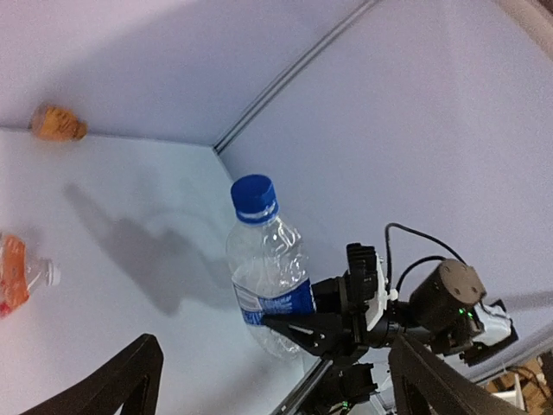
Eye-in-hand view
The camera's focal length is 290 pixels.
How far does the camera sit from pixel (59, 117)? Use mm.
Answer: 445 millimeters
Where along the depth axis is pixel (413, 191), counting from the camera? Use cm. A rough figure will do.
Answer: 68 centimeters
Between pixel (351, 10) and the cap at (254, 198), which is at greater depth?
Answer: pixel (351, 10)
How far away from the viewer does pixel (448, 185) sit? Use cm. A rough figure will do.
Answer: 63 centimeters
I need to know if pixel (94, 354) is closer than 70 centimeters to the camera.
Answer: yes
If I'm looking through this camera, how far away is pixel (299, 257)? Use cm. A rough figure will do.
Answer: 23 centimeters
